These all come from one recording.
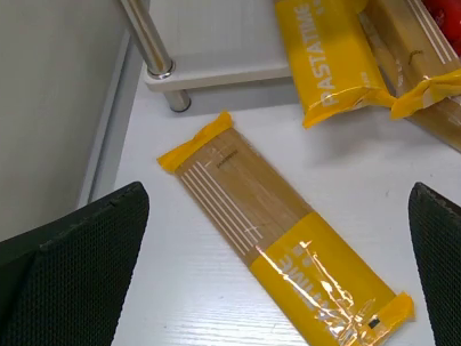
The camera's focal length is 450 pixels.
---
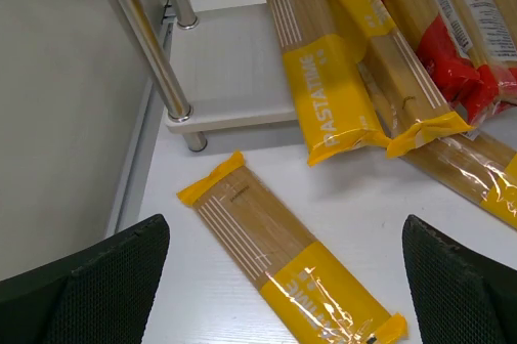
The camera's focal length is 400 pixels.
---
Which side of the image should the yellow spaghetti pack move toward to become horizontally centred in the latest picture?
left
